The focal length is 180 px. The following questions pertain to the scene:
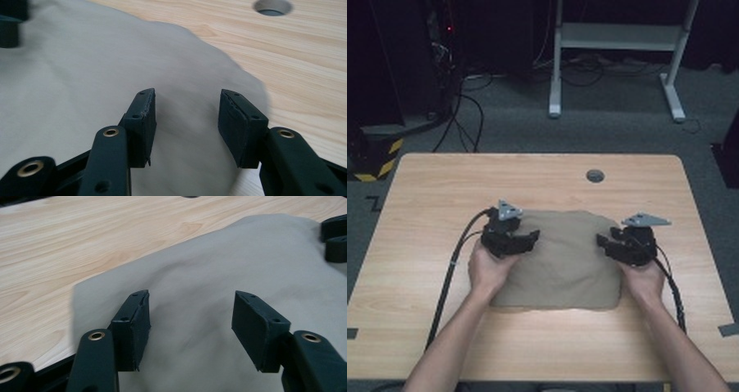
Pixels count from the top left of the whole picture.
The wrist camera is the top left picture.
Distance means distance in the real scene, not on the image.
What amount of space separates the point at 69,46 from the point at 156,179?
212 mm

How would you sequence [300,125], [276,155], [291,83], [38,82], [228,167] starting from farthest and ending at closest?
1. [38,82]
2. [291,83]
3. [300,125]
4. [228,167]
5. [276,155]

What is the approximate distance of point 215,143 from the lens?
4.89 inches

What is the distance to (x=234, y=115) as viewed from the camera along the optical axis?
85 mm

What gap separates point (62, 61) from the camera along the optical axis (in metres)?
0.217

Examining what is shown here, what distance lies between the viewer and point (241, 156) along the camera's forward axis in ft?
0.255

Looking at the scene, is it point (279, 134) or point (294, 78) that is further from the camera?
point (294, 78)

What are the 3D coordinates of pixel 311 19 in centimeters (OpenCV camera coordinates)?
(16.9, -9.6, 21.6)

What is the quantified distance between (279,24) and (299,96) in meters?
0.110

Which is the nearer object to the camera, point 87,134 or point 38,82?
point 87,134

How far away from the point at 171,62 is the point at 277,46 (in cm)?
11.9

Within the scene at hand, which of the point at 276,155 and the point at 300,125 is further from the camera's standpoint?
the point at 300,125

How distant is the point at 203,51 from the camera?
7.94 inches

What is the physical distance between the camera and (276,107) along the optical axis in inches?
5.92

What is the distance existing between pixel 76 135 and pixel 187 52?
14.0 centimetres

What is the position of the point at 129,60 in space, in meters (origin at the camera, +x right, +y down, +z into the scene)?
(-0.049, -0.043, 0.202)

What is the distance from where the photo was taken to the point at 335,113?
141 millimetres

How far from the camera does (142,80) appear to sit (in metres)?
0.184

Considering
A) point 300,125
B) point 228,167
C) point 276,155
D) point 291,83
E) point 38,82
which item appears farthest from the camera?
point 38,82

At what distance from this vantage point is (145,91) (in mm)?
106

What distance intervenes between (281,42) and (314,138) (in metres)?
0.114

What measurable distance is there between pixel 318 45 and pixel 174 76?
0.158m

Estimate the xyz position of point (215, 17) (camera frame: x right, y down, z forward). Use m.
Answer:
(0.058, -0.110, 0.242)
